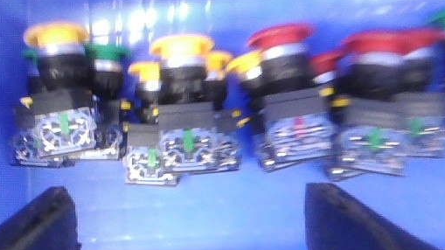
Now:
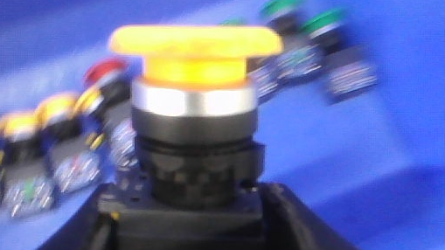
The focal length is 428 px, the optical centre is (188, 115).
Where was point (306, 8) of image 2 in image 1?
out of view
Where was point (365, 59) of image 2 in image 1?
out of view
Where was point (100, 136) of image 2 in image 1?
[250, 116]
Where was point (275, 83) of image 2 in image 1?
out of view
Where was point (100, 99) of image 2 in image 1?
[267, 72]
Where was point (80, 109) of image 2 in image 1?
[233, 71]
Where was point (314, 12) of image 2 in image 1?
out of view
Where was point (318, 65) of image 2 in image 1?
out of view
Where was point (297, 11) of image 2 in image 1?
out of view
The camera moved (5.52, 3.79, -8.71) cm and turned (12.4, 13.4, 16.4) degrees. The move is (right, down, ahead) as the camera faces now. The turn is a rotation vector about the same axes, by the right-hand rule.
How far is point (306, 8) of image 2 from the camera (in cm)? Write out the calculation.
Match in image 1: out of view, so can't triangulate
Estimated depth ≈ 41.1 cm
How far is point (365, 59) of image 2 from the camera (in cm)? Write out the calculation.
Match in image 1: out of view, so can't triangulate
Estimated depth ≈ 36.8 cm
